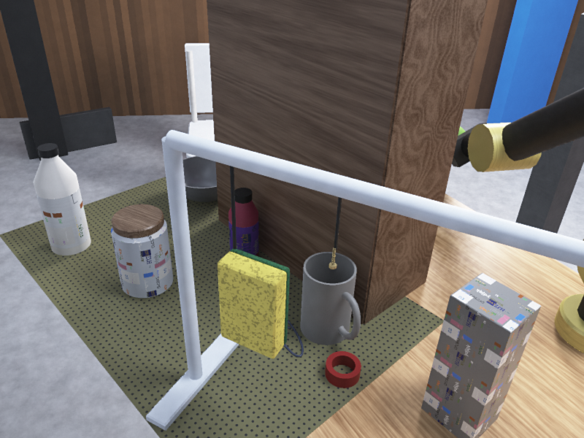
Query: How far is the box at (477,355) from where the picture was taken?
Result: 56.4 cm.
Query: What depth does the camera see the jar at (141,250) at?
Result: 77.2 cm.
Query: How far does the camera sit from the surface at (298,337)?
Result: 76.2 cm.
Query: Of the mug at (328,299) and the bottle at (244,223), which has the smaller depth?
Result: The mug.
Query: Can you tell how far the surface at (448,326) is from the camera?
Result: 58.3 cm.
Query: From this vantage point, how far off is the surface at (251,230)?
Result: 87.3 cm.
Query: the camera and the surface at (436,243) less than 70 cm apart? Yes or no?
Result: No.
